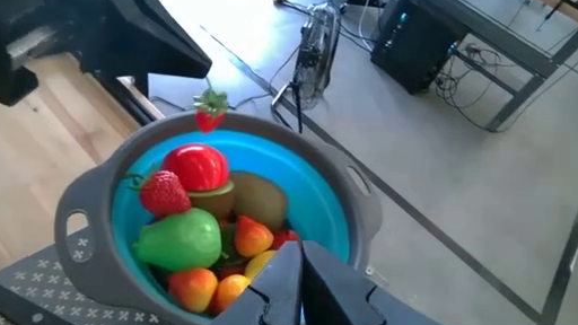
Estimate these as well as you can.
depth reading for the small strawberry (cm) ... 28.3
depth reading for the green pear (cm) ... 25.1
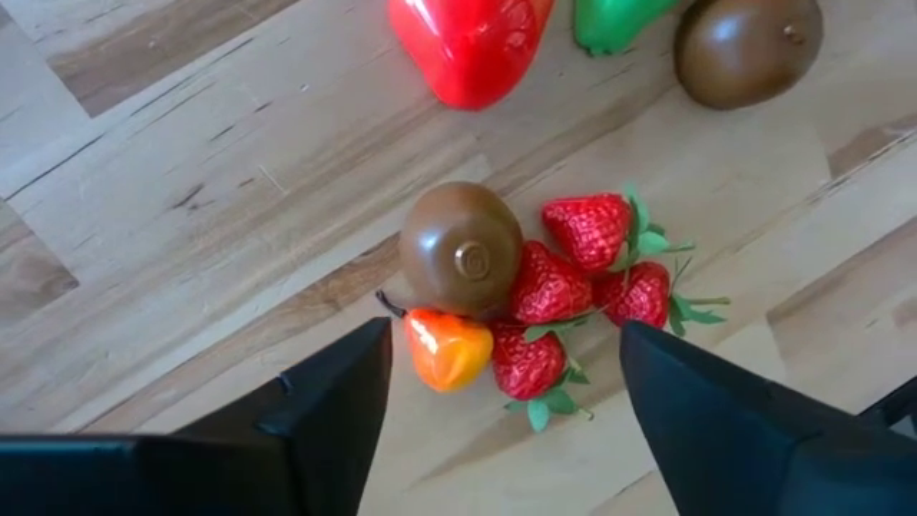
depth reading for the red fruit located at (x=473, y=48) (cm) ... 15.2
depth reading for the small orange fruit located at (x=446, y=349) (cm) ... 17.3
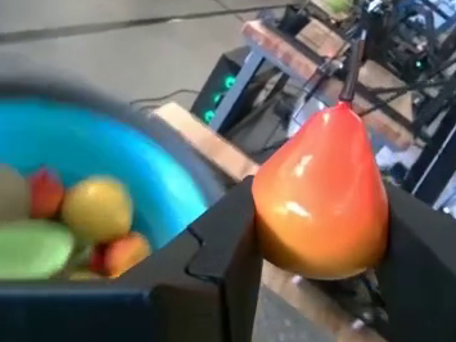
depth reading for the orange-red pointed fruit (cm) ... 7.9
